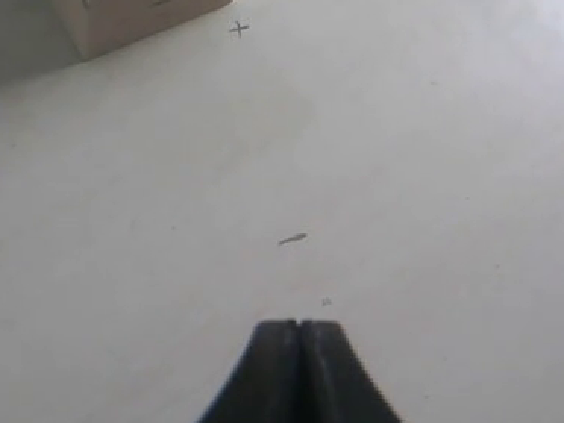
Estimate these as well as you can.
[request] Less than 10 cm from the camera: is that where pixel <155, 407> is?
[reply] no
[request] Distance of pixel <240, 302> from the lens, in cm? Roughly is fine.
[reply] 33 cm
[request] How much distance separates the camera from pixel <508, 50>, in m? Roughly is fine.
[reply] 0.40 m
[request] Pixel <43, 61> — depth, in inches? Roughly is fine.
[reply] 13 in
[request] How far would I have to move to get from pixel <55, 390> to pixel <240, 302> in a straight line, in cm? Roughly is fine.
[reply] 8 cm
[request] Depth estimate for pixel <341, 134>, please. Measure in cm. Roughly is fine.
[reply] 36 cm
